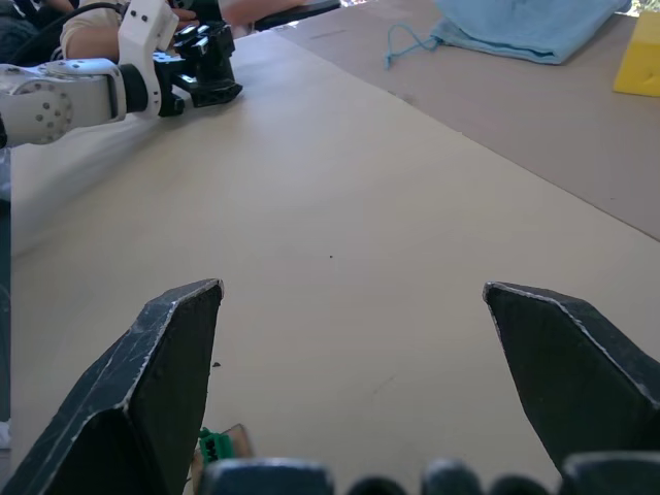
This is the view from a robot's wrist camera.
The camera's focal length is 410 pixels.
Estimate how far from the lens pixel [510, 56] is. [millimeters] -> 468 millimeters.
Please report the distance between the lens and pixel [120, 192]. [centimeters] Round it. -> 36 centimeters.
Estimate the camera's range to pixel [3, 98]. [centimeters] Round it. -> 34 centimeters.
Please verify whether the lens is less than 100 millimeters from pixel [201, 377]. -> Yes.
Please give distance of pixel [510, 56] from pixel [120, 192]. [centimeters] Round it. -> 45 centimeters.
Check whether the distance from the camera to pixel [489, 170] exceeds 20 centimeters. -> Yes.
